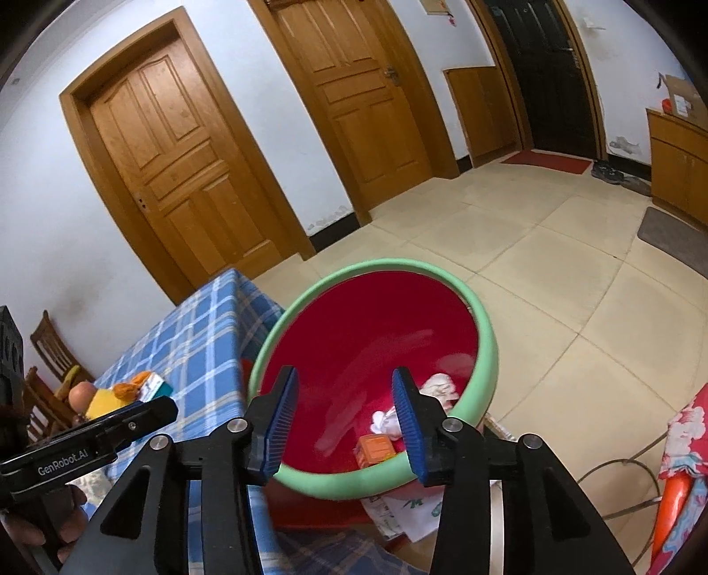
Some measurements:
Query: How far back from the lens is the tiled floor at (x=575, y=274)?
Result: About 30.6 inches
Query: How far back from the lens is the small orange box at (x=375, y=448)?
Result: About 13.6 inches
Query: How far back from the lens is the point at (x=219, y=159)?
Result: About 56.4 inches
